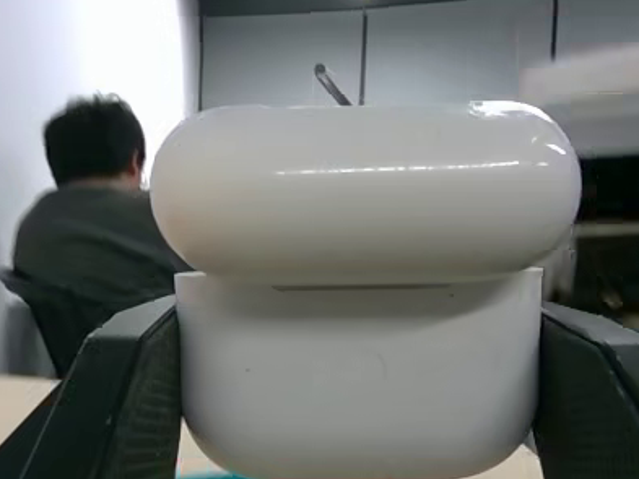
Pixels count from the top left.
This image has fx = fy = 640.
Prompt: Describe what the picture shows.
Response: A glossy white case with its lid tilted open is between dark gripper fingers, with a dark-haired person seated facing away in the blurry background.

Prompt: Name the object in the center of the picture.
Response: A glossy white earbud case

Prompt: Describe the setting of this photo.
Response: It is an indoor room that looks like an office, with a light-colored tabletop and pale cabinets.

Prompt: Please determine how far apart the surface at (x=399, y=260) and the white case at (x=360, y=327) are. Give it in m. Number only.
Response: 0.013

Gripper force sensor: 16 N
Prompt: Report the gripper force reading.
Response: 16 N

